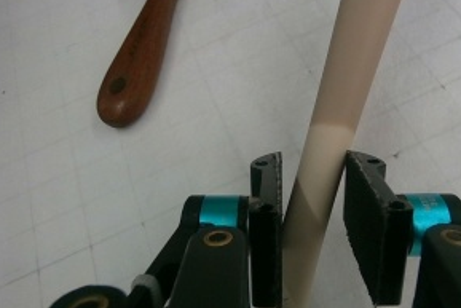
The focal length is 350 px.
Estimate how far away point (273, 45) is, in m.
0.17
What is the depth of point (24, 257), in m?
0.15
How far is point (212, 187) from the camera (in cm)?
14.8
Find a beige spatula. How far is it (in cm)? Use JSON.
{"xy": [356, 56], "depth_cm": 9.1}
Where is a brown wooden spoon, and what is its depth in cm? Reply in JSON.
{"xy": [133, 66], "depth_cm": 16.4}
